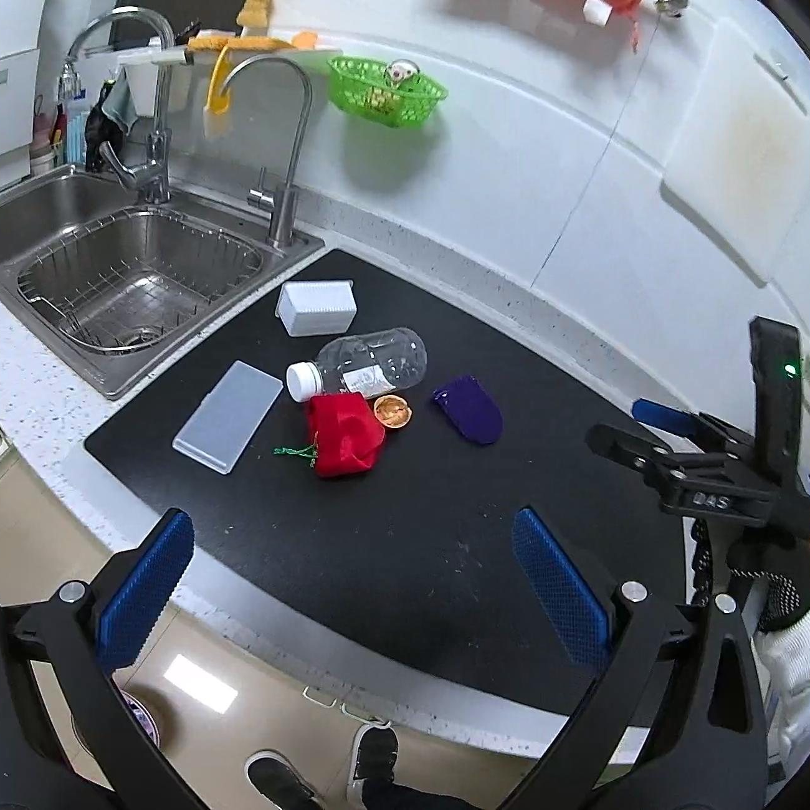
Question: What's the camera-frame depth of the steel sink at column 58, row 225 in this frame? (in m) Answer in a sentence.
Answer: The range from the camera to the steel sink at column 58, row 225 is 0.649 m.

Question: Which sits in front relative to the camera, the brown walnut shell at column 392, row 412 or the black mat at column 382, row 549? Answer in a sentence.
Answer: Of the black mat at column 382, row 549 and the brown walnut shell at column 392, row 412, the one nearer the lens is the black mat.

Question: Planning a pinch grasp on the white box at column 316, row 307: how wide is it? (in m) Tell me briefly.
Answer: The white box at column 316, row 307 measures 0.058 m across.

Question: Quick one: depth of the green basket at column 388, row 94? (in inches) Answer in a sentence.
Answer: The distance from the camera to the green basket at column 388, row 94 is 13.1 in.

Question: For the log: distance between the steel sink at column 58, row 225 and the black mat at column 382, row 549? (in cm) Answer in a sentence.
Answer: The estimated distance from the black mat at column 382, row 549 to the steel sink at column 58, row 225 is 98.2 cm.

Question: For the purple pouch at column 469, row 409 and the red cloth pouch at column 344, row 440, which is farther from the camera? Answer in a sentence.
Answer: Of the purple pouch at column 469, row 409 and the red cloth pouch at column 344, row 440, the camera is farther from the purple pouch.

